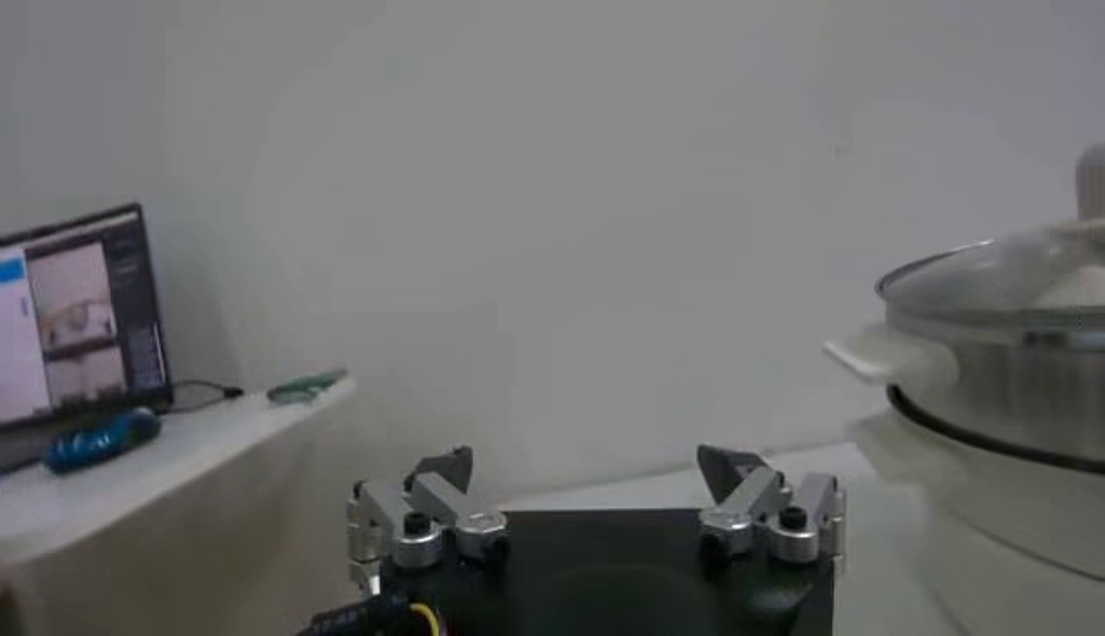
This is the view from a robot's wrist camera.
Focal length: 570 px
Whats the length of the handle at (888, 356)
close to 7.7 cm
